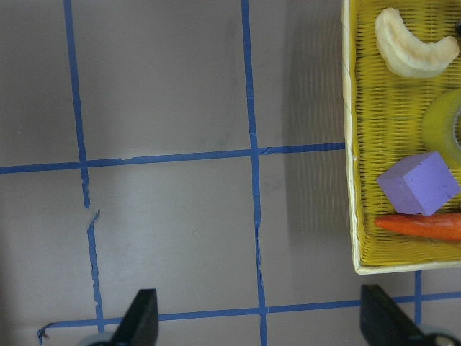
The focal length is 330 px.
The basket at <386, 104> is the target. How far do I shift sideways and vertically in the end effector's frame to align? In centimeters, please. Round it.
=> 20 centimeters right / 12 centimeters up
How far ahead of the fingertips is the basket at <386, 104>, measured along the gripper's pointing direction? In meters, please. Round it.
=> 0.32 meters
